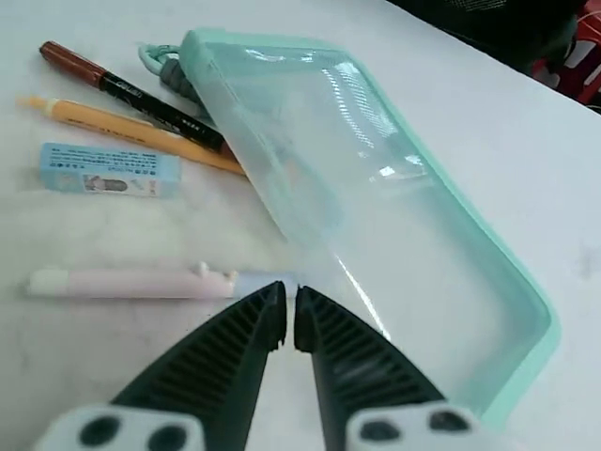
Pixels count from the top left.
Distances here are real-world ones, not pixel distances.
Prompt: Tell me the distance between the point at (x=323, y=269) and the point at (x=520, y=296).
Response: around 12.7 centimeters

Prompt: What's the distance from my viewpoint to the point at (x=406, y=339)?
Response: around 21.6 centimeters

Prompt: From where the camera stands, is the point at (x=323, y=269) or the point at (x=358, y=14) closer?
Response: the point at (x=323, y=269)

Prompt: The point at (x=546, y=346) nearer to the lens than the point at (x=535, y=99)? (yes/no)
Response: yes

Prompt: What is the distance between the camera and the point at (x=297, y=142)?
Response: around 26.5 centimeters

